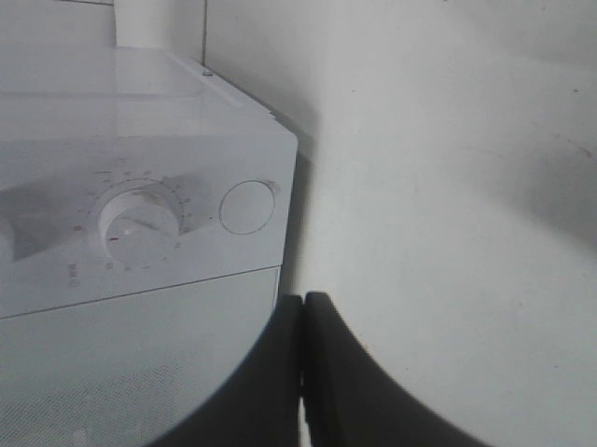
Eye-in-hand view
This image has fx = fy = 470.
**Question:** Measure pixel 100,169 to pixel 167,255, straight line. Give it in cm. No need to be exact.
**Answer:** They're about 6 centimeters apart.

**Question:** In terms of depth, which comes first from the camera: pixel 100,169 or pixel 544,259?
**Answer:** Pixel 544,259 sits closer.

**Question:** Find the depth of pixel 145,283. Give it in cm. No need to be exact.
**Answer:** Pixel 145,283 sits about 27 centimeters away.

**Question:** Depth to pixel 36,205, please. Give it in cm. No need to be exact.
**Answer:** 22 centimeters, roughly.

